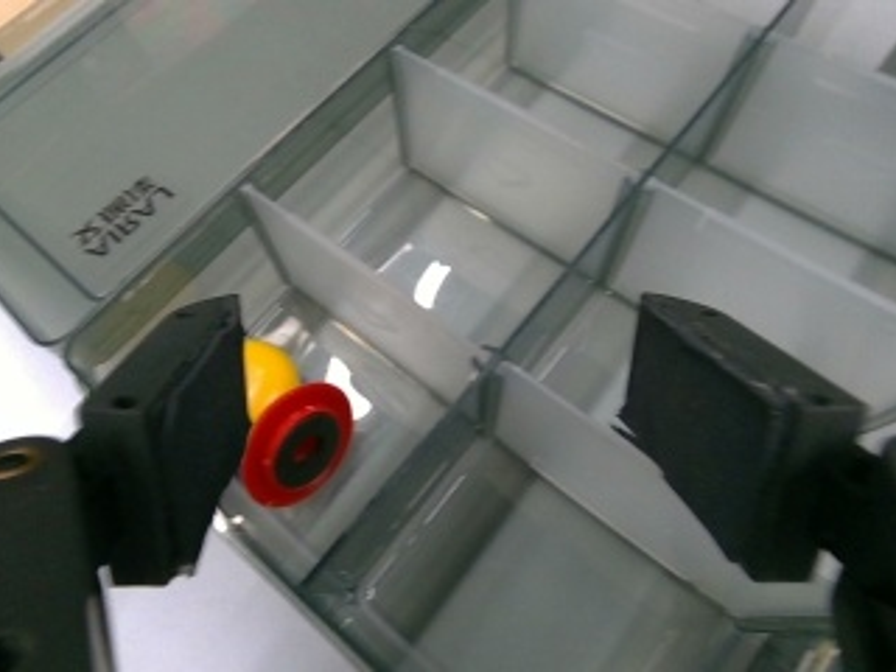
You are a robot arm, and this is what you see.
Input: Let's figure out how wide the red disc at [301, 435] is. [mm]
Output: ~27 millimetres
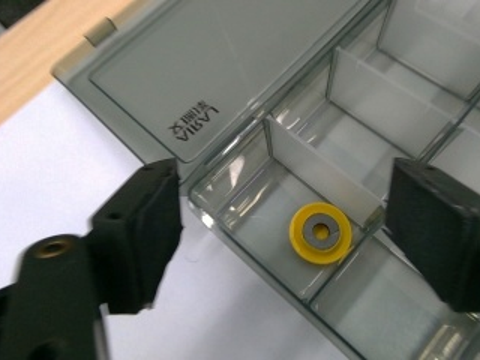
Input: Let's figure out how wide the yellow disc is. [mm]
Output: ~29 millimetres
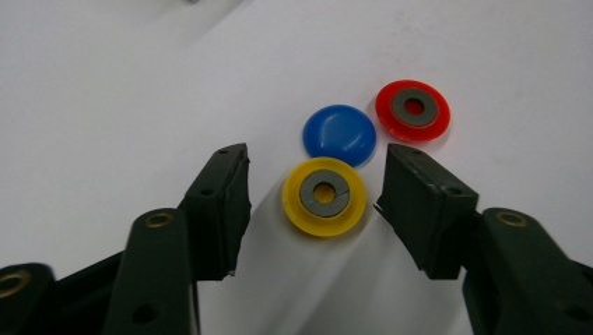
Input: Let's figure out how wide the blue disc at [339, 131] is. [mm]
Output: ~28 millimetres
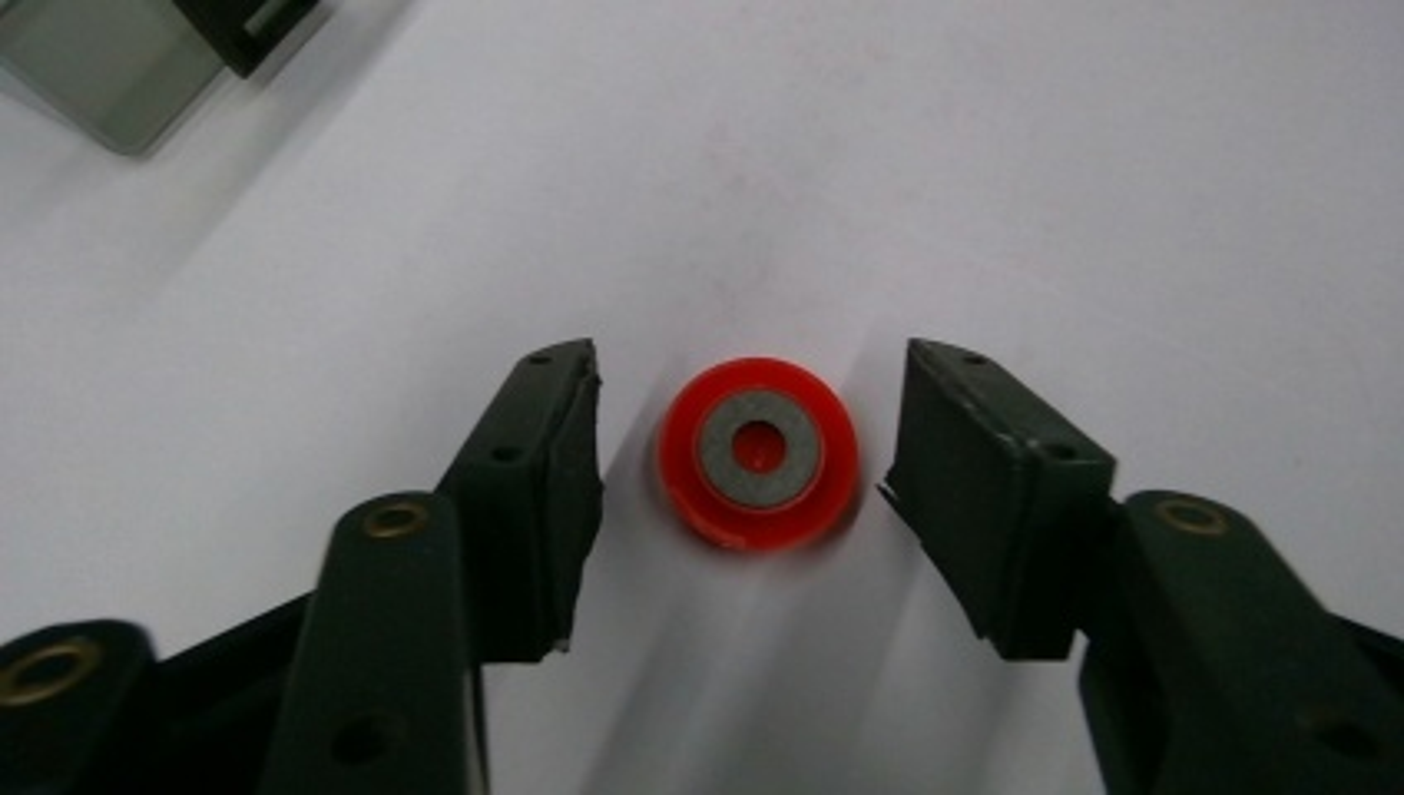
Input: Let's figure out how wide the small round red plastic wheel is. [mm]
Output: ~29 millimetres
